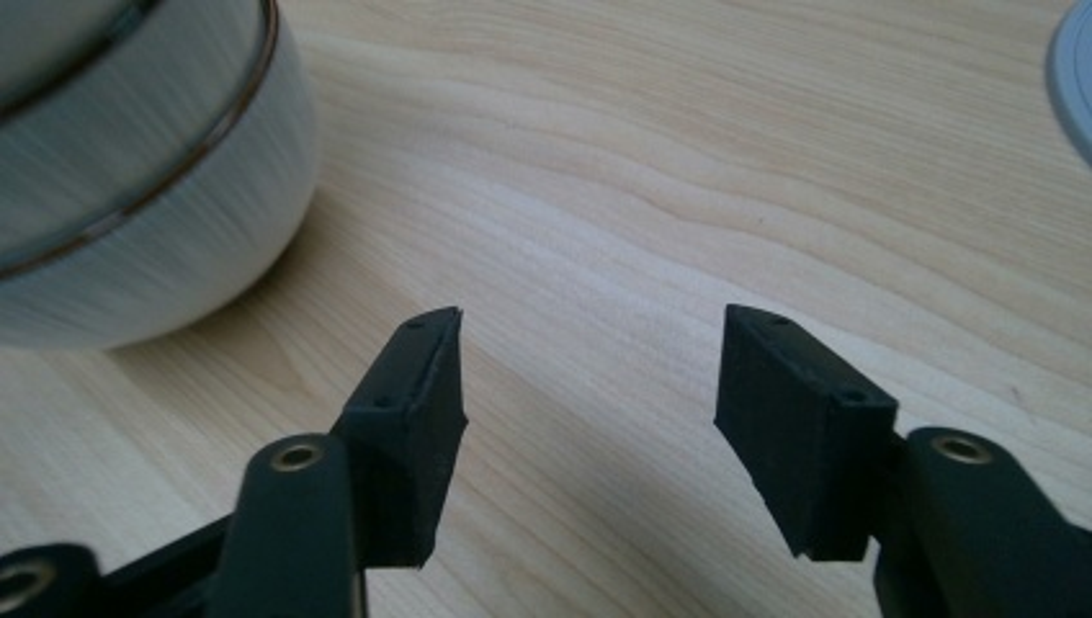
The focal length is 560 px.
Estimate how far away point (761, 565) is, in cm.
12.7
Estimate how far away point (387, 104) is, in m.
0.21
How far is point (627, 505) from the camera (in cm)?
13.6
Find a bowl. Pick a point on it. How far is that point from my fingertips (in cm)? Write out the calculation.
Where the fingertips would meet: at (589, 341), depth ≈ 11.2 cm
Bowl: at (166, 258), depth ≈ 12.3 cm
Forward = object depth - fingertip depth = 12.3 - 11.2 = 1.1 cm
Right of the fingertips ≈ -9.3 cm
Down from the fingertips ≈ -1.8 cm
Straight-line distance = sqrt(forward^2 + right^2 + down^2) = sqrt(1.1^2 + (-9.3)^2 + (-1.8)^2) = 9.5 cm
